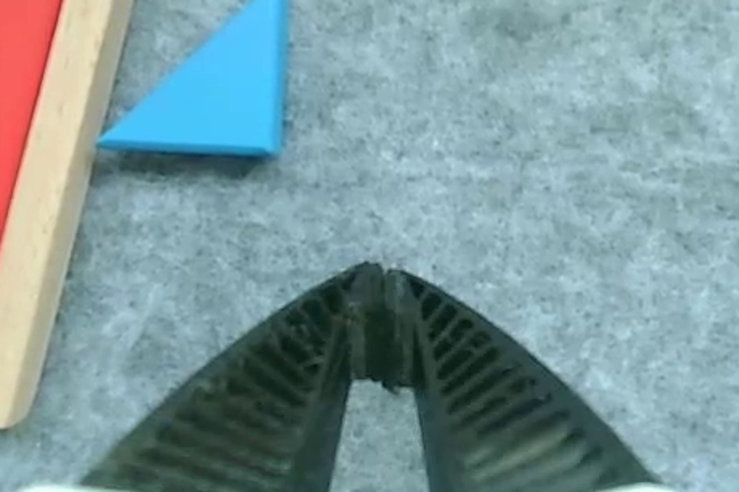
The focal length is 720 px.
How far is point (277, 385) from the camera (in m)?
0.095
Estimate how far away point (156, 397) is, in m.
0.142
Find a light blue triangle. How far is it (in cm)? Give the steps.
Location: (212, 92)
Endpoints: (188, 58), (275, 153)
Size in pixels = sqrt((275 - 188)**2 + (153 - 58)**2) = 129 px
Physical size ~ 2.5 cm
Depth = focal length * physical size / size in pixels = 720 * 2.5 / 129 = 14.0 cm
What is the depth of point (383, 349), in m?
0.116
